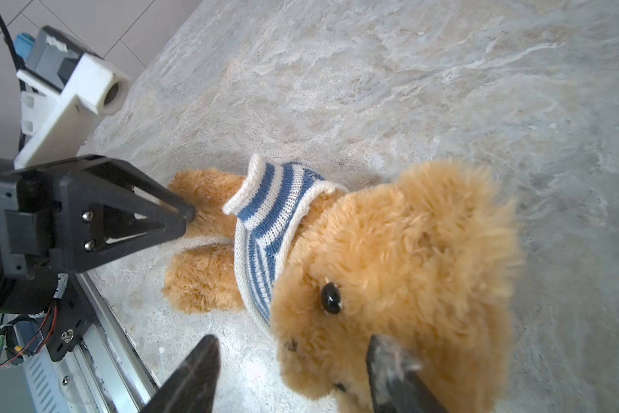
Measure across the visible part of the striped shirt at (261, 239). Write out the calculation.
True size: about 9.9 cm
Edges: (237, 282), (303, 166)
Size in pixels = sqrt((303 - 237)^2 + (282 - 166)^2) = 133 px
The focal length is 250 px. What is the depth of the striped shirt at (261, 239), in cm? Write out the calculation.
Depth = focal length * true size / size in pixels = 250 * 9.9 / 133 = 18.6 cm
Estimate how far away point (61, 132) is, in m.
0.177
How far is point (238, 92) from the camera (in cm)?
42.8
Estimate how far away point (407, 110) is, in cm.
30.9
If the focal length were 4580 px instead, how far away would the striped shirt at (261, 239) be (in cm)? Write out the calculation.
Depth = focal length * true size / size in pixels = 4580 * 9.9 / 133 = 340.9 cm
